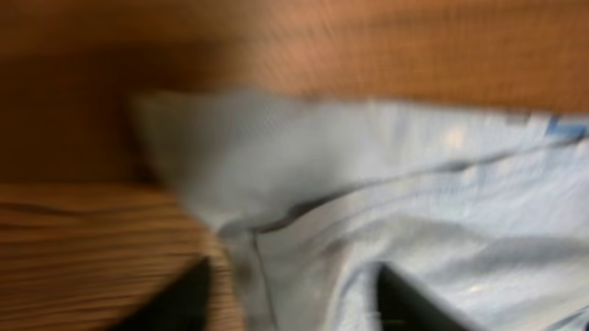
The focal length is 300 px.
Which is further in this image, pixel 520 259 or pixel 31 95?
pixel 520 259

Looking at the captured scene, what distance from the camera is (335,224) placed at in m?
0.14

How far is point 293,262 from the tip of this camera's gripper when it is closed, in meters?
0.04

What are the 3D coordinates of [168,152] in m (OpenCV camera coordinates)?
(-0.046, -0.005, 0.109)

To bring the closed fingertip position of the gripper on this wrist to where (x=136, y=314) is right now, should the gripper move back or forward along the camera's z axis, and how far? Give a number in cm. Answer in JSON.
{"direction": "back", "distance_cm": 3.7}

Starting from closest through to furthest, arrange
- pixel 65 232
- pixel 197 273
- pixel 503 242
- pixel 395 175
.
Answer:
pixel 197 273
pixel 65 232
pixel 395 175
pixel 503 242

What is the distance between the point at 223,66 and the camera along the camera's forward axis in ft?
0.34

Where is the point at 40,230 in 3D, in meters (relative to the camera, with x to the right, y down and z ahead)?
(-0.092, 0.023, 0.106)

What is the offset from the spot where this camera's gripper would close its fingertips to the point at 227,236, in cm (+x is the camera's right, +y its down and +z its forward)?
(-2.7, -0.4, 3.0)

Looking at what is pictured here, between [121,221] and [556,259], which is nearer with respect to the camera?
[121,221]

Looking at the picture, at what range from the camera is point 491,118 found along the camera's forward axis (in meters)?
0.14

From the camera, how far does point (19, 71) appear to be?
0.298ft

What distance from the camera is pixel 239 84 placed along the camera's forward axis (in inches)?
4.26

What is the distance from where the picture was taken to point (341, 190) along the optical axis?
0.433ft

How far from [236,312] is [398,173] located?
0.324 ft

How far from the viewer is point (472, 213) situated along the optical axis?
0.16 m

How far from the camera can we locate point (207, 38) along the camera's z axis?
0.10m

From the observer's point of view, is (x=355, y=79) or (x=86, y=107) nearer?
(x=86, y=107)

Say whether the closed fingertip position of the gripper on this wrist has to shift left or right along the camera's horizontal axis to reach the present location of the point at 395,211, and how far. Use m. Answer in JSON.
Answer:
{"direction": "right", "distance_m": 0.049}

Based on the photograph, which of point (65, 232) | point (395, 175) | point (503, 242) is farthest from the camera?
point (503, 242)

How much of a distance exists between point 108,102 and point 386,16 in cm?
10.5

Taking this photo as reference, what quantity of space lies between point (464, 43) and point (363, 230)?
0.304 ft

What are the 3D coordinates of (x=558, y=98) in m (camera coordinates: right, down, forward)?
(0.131, -0.034, 0.147)

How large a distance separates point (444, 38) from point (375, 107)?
4.0 centimetres

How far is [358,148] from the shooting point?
12.8 cm

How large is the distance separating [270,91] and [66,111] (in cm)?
6.8

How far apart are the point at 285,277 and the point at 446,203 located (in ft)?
0.29
